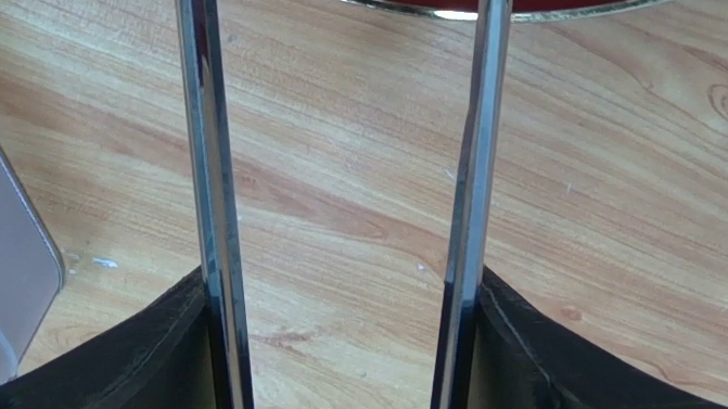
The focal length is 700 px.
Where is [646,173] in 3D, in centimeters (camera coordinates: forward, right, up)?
(23.9, 9.5, 1.1)

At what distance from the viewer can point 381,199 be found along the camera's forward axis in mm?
241

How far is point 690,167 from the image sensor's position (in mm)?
238

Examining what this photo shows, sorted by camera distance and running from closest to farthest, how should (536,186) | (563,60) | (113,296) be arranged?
(563,60)
(536,186)
(113,296)

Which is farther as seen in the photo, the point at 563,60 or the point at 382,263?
the point at 382,263

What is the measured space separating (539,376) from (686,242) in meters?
0.199

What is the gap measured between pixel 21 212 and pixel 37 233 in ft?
0.037

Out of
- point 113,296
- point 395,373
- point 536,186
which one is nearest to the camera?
point 536,186

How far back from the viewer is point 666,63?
0.217 m

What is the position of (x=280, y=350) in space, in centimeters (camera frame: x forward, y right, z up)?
(27.9, -3.3, -5.8)

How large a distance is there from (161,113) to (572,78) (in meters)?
0.130

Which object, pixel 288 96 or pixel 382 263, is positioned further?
pixel 382 263

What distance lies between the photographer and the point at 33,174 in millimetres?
232

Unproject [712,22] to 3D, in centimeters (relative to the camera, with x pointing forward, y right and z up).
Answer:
(21.0, 10.4, 5.5)

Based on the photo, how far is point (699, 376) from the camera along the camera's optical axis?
29.3cm

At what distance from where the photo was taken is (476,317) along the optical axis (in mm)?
107

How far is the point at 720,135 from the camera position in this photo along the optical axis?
23.2 cm

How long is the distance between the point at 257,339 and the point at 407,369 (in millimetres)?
62

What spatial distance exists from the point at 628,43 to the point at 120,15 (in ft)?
0.502

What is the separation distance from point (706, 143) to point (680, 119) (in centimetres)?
1.4

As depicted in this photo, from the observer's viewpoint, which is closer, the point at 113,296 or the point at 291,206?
the point at 291,206

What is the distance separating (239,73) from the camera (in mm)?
215

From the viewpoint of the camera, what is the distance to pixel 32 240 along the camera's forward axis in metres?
0.236
